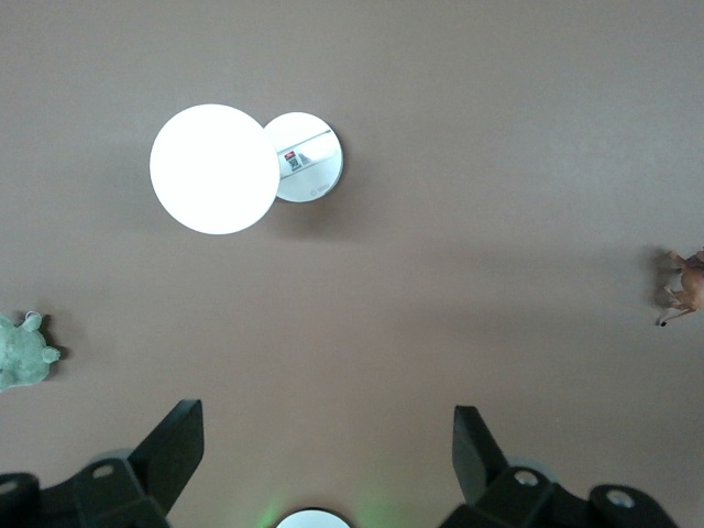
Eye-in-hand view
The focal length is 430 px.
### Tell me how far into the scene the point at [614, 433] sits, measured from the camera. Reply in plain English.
Close to 66.9 cm.

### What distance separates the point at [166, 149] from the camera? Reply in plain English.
38.2 cm or so.

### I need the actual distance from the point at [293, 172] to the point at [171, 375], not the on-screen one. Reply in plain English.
Roughly 37.6 cm.

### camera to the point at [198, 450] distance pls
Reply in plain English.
Approximately 14.8 cm.

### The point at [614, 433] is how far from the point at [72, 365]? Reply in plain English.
Best guess: 86.7 cm.

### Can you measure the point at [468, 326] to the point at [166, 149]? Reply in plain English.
My estimate is 47.0 cm.

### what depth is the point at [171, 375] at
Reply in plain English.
67.1 cm from the camera.

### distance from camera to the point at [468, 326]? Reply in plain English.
64.2 cm or so.

